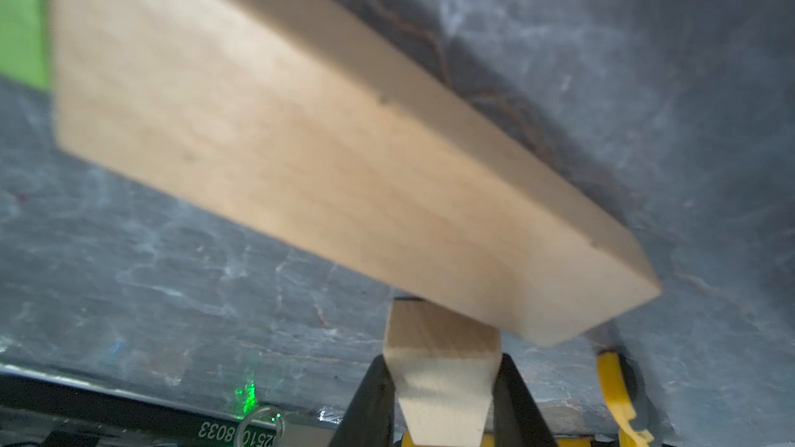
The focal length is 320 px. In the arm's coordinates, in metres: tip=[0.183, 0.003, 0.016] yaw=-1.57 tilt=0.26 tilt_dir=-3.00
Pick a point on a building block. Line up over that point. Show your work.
Building block: at (443, 397)
Going straight down, the gripper lands at: (446, 381)
Error right in the picture ≈ 0.000 m
Error up in the picture ≈ -0.003 m
Picture right, in the arm's axes = (cos(yaw), sin(yaw)) = (cos(-1.57), sin(-1.57)) = (0.001, -1.000)
Picture up, in the arm's axes = (-sin(yaw), cos(yaw)) = (1.000, 0.001)
Move = error right · picture right + error up · picture up = 0.000 · (0.001, -1.000) + (-0.003) · (1.000, 0.001) = (-0.003, 0.000) m
Target = tip + move = (0.183, 0.003) + (-0.003, 0.000) = (0.180, 0.003) m
Distance to move = √((-0.003)² + 0.000²) = 0.003 m
Lined up before moving (within 0.02 m)? 0.003 < 0.02, so yes
